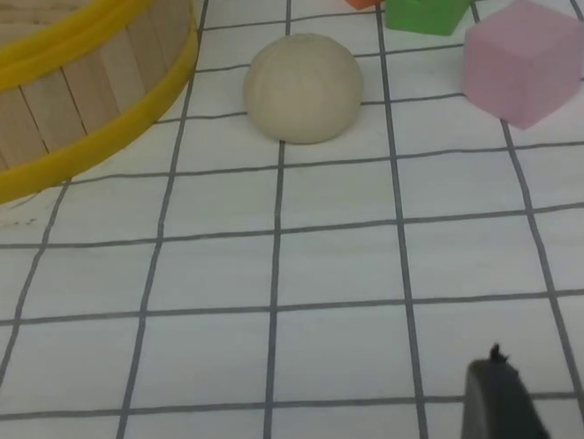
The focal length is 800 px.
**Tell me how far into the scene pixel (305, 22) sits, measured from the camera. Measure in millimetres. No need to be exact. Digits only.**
434

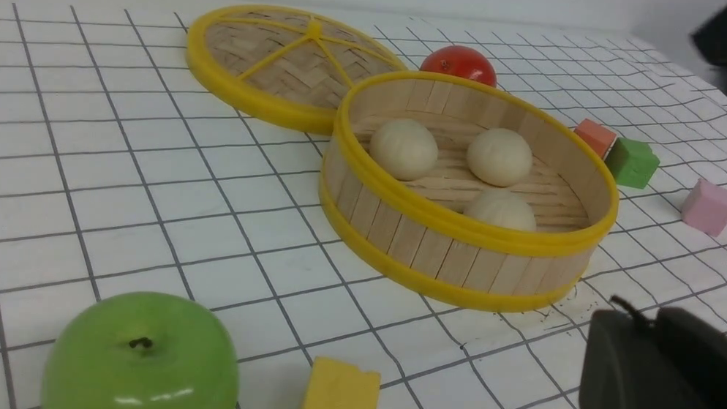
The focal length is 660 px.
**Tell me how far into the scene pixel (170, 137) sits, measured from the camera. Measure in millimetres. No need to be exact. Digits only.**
502

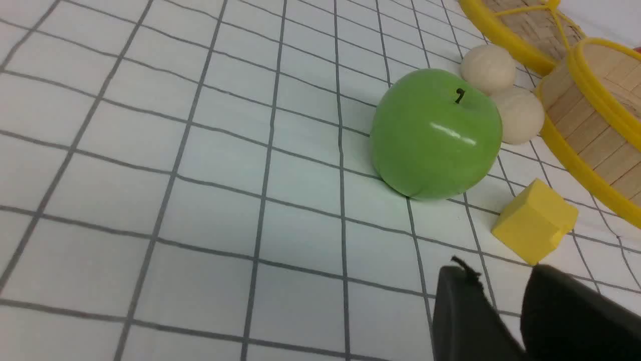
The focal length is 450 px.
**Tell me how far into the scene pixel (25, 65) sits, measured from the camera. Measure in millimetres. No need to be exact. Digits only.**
241

